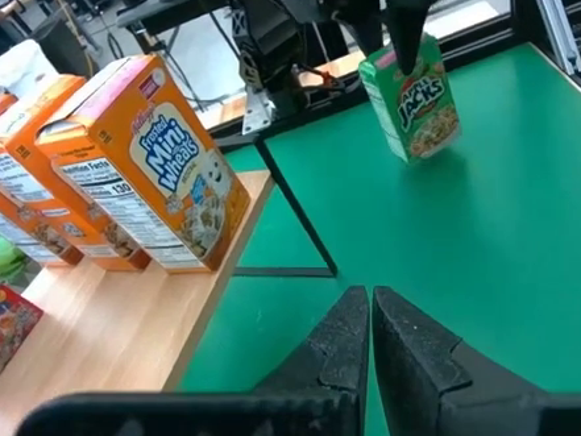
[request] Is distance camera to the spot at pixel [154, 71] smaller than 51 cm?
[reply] yes
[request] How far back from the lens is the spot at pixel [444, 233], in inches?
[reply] It's about 16.4 in away.
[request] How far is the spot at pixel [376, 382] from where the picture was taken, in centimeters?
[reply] The depth is 33.4 cm.
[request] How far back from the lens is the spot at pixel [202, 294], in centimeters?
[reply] Roughly 28.2 cm from the viewpoint.
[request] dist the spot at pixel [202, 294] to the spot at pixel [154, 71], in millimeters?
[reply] 138 mm
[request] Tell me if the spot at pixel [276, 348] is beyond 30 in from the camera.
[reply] no
